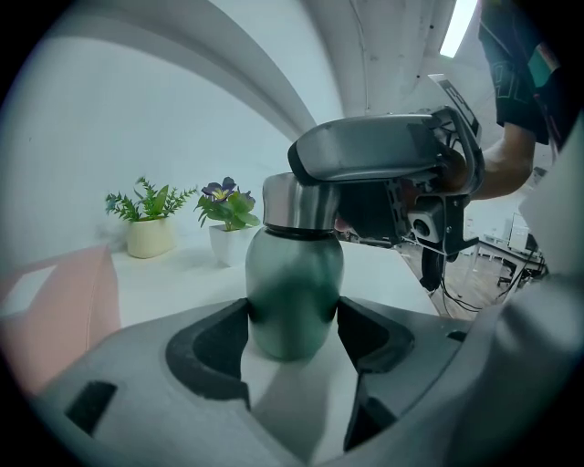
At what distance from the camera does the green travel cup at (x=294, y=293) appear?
2.6 inches
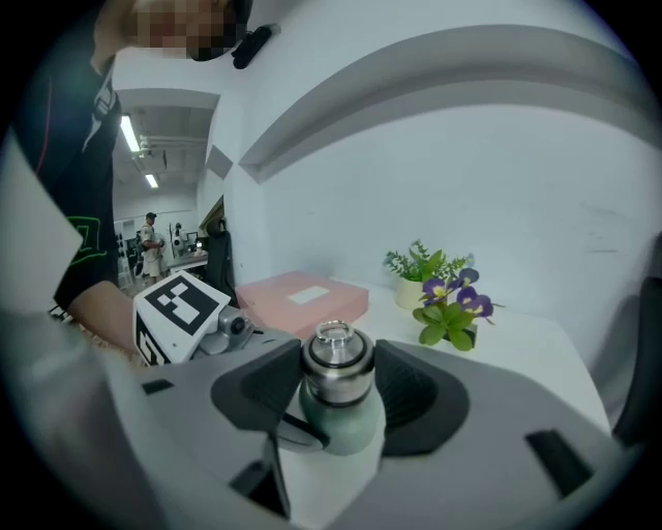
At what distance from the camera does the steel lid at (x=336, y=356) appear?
3.6 inches
